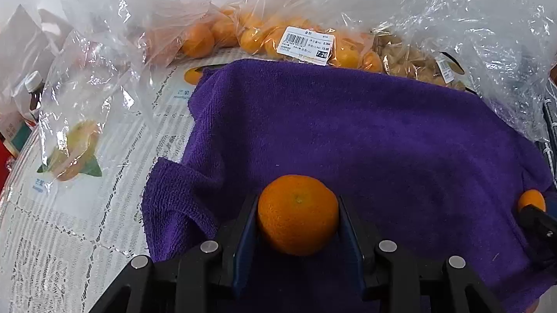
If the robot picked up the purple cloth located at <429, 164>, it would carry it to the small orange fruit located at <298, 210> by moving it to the left in the frame.
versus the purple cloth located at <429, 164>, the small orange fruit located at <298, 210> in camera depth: closer
